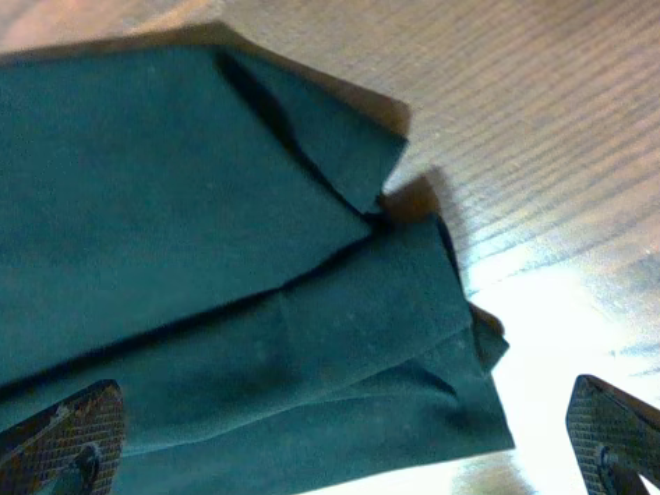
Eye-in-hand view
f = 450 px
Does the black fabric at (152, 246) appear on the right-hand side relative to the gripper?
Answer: no
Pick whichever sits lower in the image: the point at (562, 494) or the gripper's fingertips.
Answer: the point at (562, 494)
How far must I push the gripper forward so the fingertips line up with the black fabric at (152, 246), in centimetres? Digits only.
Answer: 13.4
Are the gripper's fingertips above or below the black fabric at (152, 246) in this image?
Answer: below
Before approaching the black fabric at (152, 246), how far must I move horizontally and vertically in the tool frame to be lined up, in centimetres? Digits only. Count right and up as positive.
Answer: (-9.5, -2.1)
